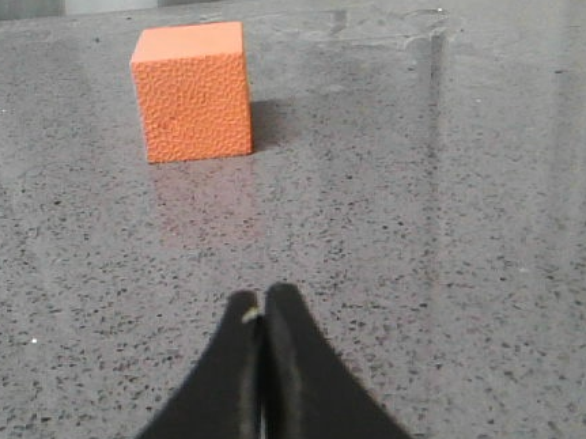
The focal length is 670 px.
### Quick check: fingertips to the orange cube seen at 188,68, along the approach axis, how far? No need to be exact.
Roughly 24 centimeters.

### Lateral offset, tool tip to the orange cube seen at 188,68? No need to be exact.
4 centimeters left.

